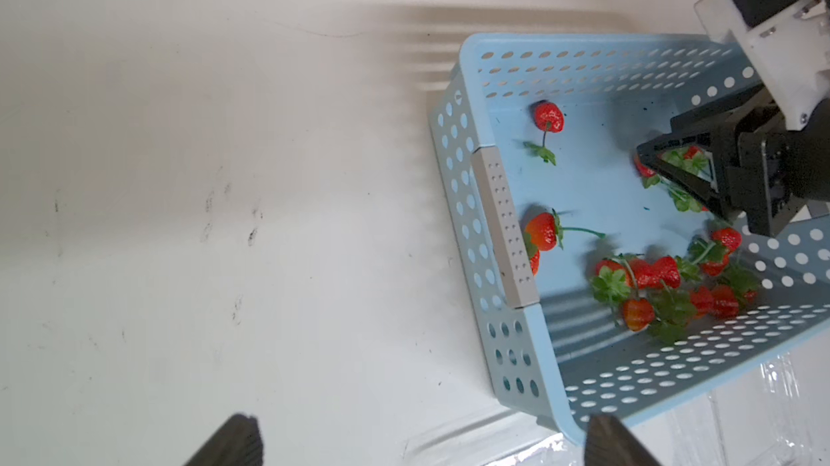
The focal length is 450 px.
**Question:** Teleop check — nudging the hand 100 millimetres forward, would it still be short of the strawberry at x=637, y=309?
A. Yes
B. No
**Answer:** A. Yes

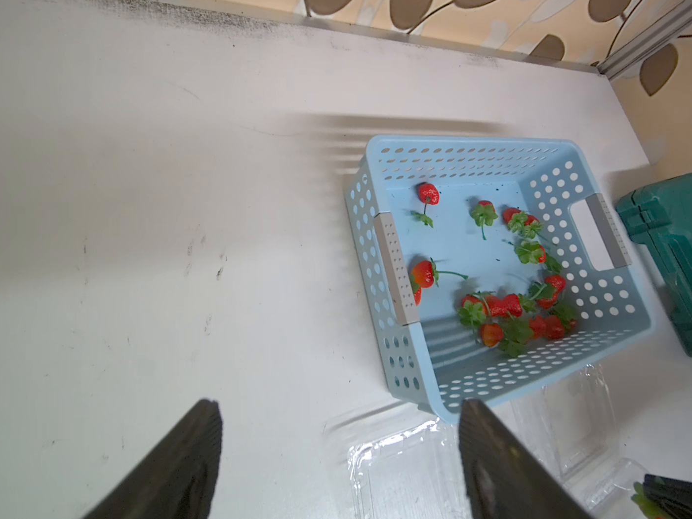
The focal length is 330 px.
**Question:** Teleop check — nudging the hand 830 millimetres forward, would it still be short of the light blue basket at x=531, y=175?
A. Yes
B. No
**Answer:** B. No

